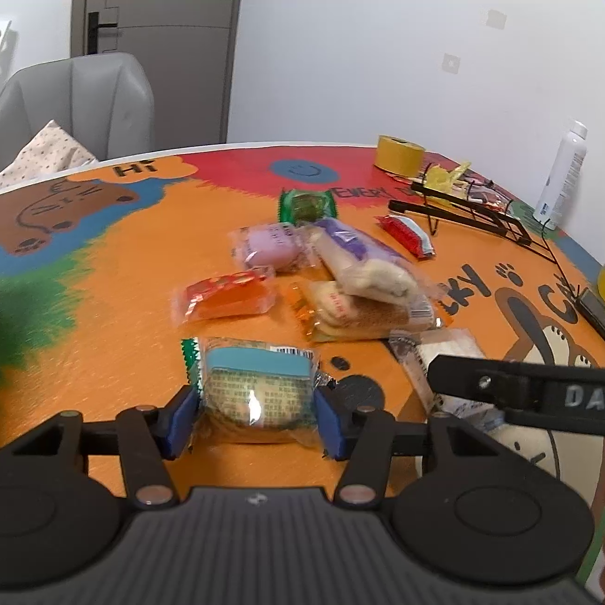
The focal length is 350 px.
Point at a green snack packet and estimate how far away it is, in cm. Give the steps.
Position in the image: (299, 206)
Edge pixels: (278, 207), (336, 207)
Size in the image = 336 - 278 = 58 px
Physical size: about 5.1 cm
Distance = focal length * physical size / size in the image = 350 * 5.1 / 58 = 30.8 cm
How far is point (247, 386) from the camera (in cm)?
14.7
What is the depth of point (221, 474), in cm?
14.2
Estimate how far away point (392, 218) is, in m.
0.322
